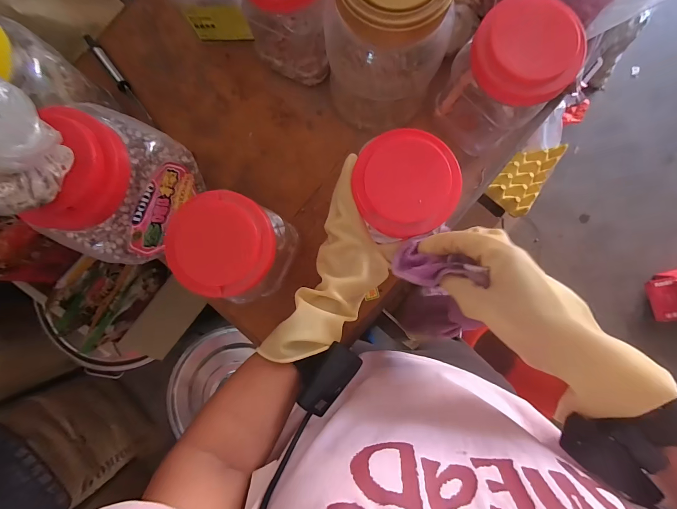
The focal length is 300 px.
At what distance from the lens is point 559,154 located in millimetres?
867

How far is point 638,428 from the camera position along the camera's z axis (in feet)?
0.701

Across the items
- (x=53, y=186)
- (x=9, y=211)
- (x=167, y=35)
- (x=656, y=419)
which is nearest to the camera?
(x=656, y=419)

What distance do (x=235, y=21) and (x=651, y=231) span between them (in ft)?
5.412

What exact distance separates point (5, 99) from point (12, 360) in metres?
1.234

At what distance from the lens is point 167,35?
0.480 meters

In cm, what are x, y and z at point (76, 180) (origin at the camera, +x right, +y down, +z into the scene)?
(-24.8, -7.1, 28.8)

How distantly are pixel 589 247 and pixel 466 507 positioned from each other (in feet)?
4.774

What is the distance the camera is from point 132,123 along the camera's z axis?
39.0cm

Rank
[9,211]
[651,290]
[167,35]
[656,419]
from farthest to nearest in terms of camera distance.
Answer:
[651,290], [167,35], [9,211], [656,419]

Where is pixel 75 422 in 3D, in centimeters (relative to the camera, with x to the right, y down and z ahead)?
(-89.2, 56.9, 102.6)

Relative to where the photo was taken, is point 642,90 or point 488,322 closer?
point 488,322

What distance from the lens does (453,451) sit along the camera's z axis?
0.718ft

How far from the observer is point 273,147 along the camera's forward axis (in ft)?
1.572

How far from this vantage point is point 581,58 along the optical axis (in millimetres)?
317

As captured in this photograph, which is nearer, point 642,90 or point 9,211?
point 9,211

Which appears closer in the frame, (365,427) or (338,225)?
(365,427)

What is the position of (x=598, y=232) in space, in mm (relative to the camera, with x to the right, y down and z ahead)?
(1088, -93, 1234)

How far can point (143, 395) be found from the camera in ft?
3.943

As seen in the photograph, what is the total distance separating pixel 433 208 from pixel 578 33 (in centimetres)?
24.4

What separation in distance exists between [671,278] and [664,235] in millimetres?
191

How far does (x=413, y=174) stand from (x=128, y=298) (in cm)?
58.5

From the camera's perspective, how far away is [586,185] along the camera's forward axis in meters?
1.226
